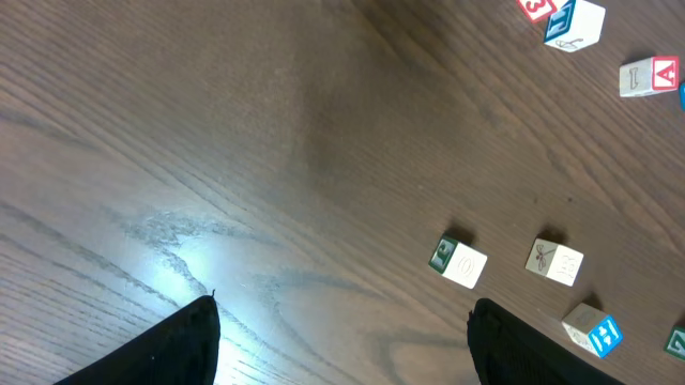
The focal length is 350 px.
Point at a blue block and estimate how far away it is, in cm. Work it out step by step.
Pixel: (605, 336)
Edges: (594, 347), (617, 326)
Size in pixels = √((617 - 594)² + (347 - 326)²) = 31 px
Physical size ≈ 2.9 cm
Distance from the camera = focal length · physical size / size in pixels = 350 · 2.9 / 31 = 32.7 cm
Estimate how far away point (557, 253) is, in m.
0.30
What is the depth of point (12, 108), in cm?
23.3
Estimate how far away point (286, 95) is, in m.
0.27
